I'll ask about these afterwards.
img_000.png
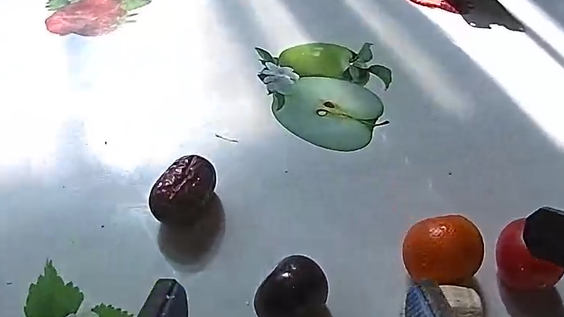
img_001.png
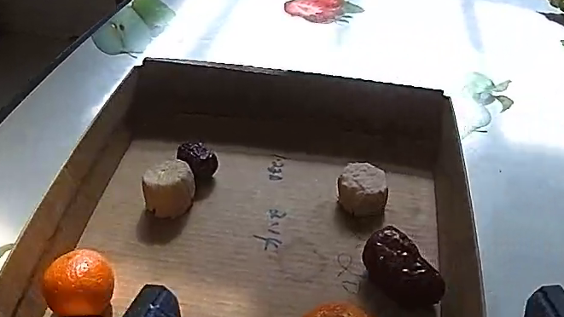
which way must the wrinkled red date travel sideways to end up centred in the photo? Left.
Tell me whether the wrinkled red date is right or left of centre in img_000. Left.
